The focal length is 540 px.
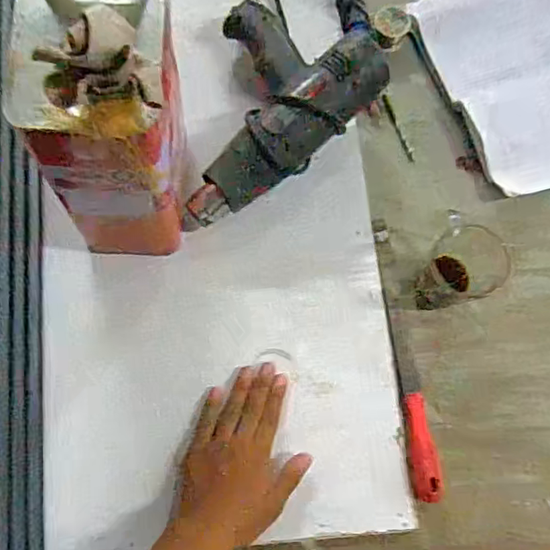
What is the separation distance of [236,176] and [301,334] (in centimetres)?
18.0

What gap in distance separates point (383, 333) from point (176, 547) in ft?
0.981

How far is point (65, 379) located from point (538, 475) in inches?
20.65

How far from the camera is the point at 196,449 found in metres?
0.513

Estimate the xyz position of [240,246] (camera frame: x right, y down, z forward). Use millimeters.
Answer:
(-39, -28, 583)

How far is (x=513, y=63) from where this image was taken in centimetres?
69.5

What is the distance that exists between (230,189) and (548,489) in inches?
18.67

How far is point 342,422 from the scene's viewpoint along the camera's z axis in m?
0.554

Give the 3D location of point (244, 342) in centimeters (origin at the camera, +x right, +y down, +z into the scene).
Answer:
(-3.5, 7.5, 57.2)

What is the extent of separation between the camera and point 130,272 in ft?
1.879

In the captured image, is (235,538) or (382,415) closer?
(235,538)

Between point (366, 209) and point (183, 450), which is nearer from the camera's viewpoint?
point (183, 450)

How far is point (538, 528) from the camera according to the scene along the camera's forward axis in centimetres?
59.9

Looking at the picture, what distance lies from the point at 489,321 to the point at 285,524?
31.9 cm

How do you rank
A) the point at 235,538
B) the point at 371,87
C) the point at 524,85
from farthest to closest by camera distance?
the point at 524,85
the point at 371,87
the point at 235,538

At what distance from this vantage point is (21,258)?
56.4 centimetres

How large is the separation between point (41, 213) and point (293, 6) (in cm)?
39.8

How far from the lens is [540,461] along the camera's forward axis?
60.9 centimetres

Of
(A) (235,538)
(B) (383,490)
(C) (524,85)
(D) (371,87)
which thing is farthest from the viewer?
(C) (524,85)

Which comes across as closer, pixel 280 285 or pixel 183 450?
pixel 183 450

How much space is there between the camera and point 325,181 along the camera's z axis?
625 mm

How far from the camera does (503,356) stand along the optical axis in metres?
0.626

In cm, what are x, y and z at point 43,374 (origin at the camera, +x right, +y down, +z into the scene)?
(-24.4, 10.5, 53.1)
